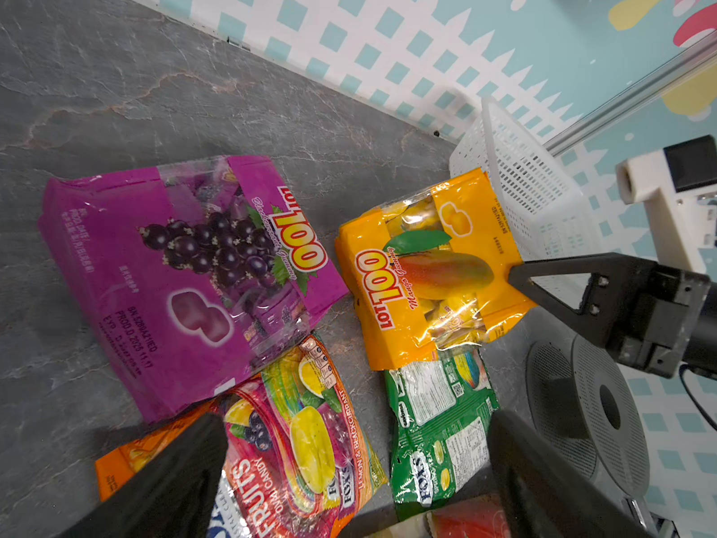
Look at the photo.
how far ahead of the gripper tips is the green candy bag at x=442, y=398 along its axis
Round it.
approx. 16 centimetres
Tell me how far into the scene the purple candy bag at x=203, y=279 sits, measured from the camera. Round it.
approx. 19 centimetres
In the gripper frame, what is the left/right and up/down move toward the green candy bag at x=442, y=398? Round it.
right: 9 centimetres, then down: 17 centimetres
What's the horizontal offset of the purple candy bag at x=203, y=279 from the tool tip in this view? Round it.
left: 9 centimetres
